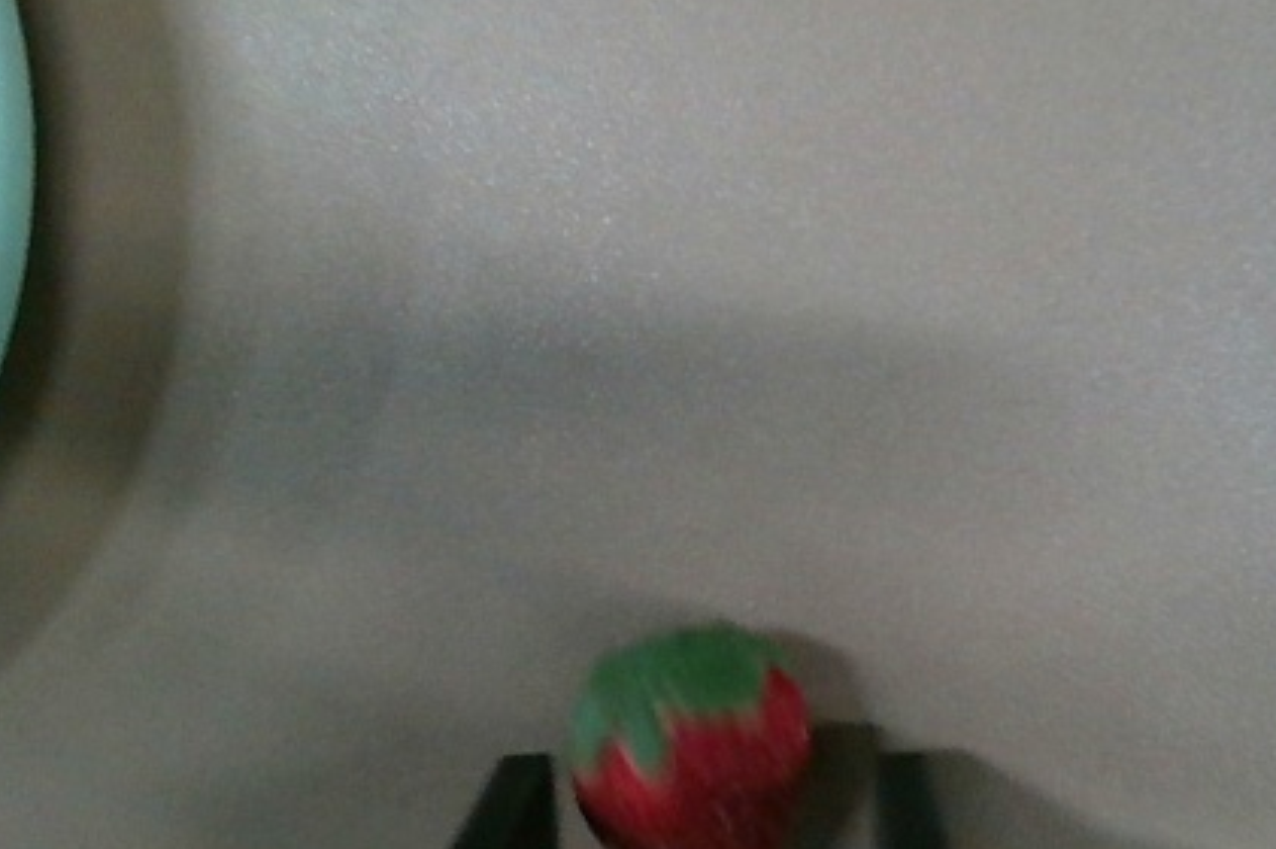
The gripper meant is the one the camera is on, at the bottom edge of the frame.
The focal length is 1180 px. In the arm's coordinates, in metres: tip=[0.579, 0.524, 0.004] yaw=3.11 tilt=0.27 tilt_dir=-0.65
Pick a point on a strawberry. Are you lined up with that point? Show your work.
Strawberry: at (692, 768)
Where the gripper would land: (712, 810)
Offset right in the picture ≈ 0.005 m
Offset up in the picture ≈ 0.012 m
Picture right, in the arm's axes = (cos(yaw), sin(yaw)) = (cos(3.11), sin(3.11)) = (-1.000, 0.032)
Picture up, in the arm's axes = (-sin(yaw), cos(yaw)) = (-0.032, -1.000)
Move = offset right * picture right + offset up * picture up = 0.005 * (-1.000, 0.032) + 0.012 * (-0.032, -1.000) = (-0.005, -0.012) m
Target = tip + move = (0.579, 0.524) + (-0.005, -0.012) = (0.574, 0.512) m
Distance to move = sqrt((-0.005)^2 + (-0.012)^2) = 0.013 m
Lined up (within 0.02 m)? 0.013 < 0.02, so yes
